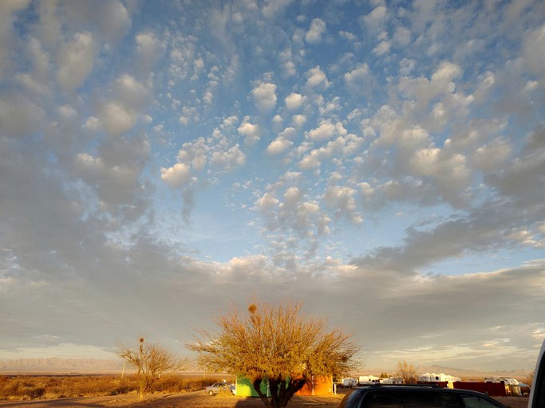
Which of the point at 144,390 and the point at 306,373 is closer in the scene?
the point at 306,373

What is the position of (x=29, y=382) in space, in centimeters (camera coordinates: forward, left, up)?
(7244, 4129, -3036)

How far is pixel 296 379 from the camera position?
22.1 metres

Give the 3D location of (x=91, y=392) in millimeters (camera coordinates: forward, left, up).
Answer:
(61156, 26030, -27119)

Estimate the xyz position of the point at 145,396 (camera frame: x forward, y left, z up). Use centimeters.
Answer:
(5159, 1538, -2336)

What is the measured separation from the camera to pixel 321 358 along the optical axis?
21.9 m

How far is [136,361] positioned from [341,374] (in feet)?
88.2

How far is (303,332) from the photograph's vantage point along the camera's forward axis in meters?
22.8

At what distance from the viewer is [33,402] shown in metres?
40.5

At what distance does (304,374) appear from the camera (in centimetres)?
2198

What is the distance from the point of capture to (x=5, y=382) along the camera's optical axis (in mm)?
57562

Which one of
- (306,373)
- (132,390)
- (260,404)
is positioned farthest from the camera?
(132,390)

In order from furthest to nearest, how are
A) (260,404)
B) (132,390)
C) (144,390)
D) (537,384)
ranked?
1. (132,390)
2. (144,390)
3. (260,404)
4. (537,384)

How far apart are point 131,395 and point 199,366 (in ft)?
120

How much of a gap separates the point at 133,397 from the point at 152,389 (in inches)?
558

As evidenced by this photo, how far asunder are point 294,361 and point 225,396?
33049 millimetres

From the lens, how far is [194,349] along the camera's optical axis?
75.3 ft

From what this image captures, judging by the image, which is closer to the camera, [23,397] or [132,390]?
[23,397]

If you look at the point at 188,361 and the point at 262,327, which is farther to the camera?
the point at 188,361

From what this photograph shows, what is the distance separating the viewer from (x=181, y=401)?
42.4 m

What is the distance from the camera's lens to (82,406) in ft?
112

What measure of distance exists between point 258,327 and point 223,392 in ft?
114

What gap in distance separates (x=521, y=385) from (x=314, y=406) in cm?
5953
